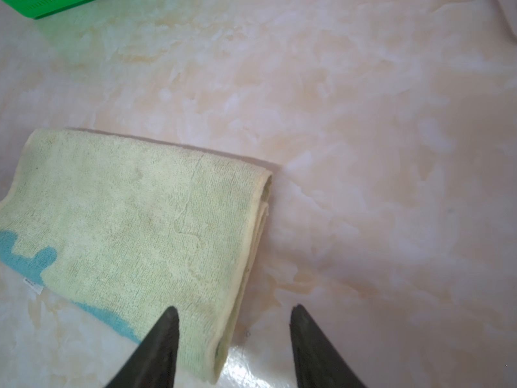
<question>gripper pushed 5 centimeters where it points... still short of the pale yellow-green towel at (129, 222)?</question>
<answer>yep</answer>
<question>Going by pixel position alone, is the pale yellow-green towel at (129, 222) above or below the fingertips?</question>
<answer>above</answer>
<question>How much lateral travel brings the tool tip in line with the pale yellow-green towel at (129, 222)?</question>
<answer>8.2 centimeters left</answer>
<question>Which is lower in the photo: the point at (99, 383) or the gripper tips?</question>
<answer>the point at (99, 383)</answer>
